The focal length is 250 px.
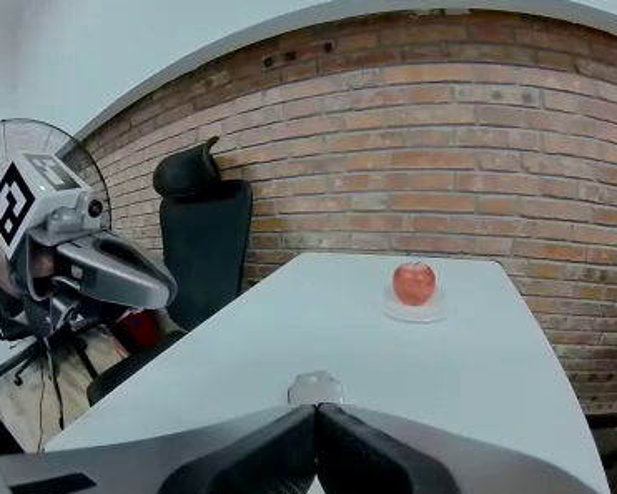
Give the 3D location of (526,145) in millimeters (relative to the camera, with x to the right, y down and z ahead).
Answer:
(583, -297, 543)

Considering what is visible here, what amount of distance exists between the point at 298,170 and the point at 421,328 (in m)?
0.62

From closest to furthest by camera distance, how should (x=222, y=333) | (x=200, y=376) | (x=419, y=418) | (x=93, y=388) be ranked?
(x=419, y=418) → (x=200, y=376) → (x=222, y=333) → (x=93, y=388)

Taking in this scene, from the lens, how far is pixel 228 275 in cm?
75.1

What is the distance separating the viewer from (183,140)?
95.2cm

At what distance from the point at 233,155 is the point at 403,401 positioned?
903 mm

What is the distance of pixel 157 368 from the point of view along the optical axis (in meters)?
0.34

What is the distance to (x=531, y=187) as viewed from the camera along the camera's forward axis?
563 millimetres

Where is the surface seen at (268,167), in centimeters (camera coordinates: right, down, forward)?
(-13.5, -27.3, 85.0)

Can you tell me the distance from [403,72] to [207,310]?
949 millimetres

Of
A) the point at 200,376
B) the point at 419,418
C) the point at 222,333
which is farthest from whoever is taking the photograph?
the point at 222,333

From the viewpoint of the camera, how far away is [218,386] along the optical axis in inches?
11.78

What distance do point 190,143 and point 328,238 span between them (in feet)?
2.20

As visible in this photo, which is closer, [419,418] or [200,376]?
[419,418]

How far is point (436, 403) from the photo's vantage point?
23.5cm

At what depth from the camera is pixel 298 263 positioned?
0.76 meters

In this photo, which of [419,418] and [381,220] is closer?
[419,418]

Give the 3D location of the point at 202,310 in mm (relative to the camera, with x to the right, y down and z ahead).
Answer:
(-378, 215, 832)

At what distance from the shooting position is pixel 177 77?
82.6 centimetres

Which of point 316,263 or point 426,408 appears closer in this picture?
point 426,408

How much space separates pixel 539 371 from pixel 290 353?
363 mm

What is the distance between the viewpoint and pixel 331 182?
783 millimetres

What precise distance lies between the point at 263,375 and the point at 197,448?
0.946 feet
